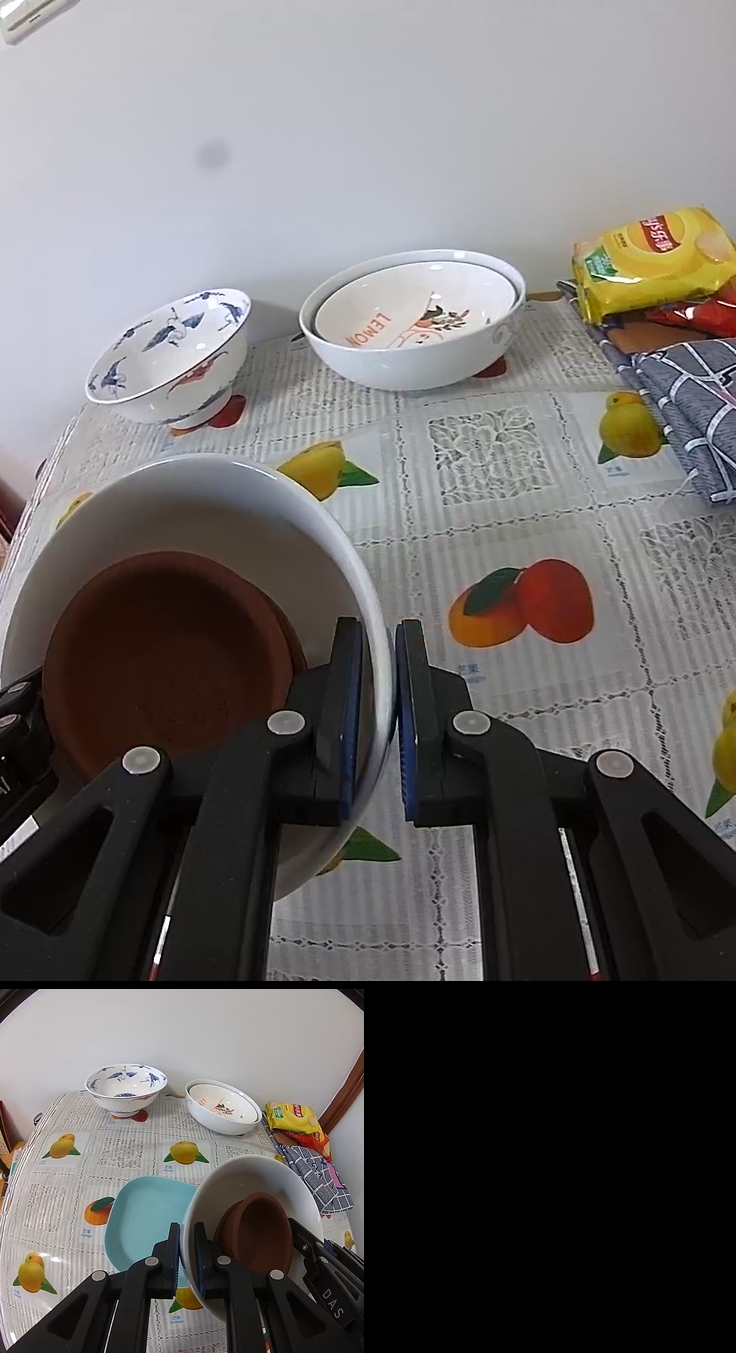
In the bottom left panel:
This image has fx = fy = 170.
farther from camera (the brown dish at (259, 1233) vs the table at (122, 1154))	The table.
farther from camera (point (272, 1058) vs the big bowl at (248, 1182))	Point (272, 1058).
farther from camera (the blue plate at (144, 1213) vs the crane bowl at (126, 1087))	The crane bowl.
